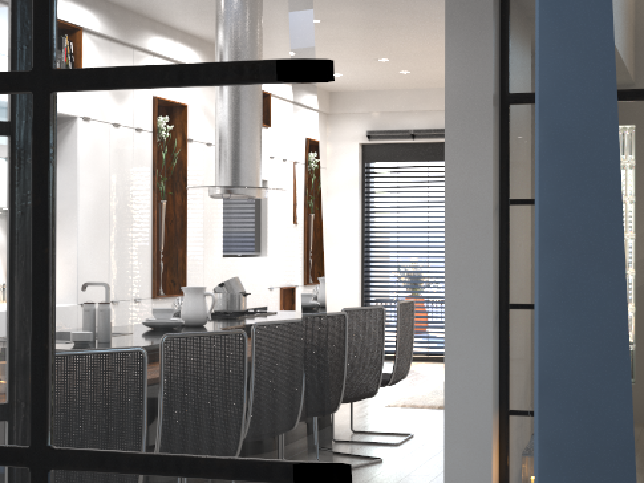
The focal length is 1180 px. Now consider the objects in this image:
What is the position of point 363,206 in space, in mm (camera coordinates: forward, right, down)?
(14718, 518, -440)

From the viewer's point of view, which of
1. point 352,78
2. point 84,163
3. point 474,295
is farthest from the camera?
point 352,78

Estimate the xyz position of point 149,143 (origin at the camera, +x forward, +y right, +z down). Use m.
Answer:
(1.57, -0.23, -0.13)

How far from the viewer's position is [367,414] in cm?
983

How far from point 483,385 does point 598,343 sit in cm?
420

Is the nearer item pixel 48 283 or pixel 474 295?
pixel 48 283

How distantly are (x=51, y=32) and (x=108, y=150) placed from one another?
0.60 ft

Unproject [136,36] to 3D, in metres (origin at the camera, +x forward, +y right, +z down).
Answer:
(1.58, -0.25, -0.27)

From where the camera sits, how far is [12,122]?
164 centimetres

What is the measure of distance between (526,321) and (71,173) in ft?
14.4

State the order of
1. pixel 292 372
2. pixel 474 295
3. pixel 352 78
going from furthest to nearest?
pixel 352 78 → pixel 474 295 → pixel 292 372

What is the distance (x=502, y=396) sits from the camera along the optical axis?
5.78 metres

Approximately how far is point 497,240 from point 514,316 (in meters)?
0.39

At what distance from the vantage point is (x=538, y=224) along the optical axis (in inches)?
59.8

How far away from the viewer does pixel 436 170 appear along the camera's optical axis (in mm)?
14514

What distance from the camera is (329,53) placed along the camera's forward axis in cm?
1182

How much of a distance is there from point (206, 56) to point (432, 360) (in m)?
13.1

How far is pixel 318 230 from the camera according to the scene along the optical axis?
150 centimetres

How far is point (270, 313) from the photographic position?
4.97 ft

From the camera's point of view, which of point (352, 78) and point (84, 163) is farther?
point (352, 78)

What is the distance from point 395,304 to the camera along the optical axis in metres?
14.8

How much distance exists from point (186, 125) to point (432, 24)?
8.92 m

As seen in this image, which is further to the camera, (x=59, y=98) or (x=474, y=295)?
(x=474, y=295)
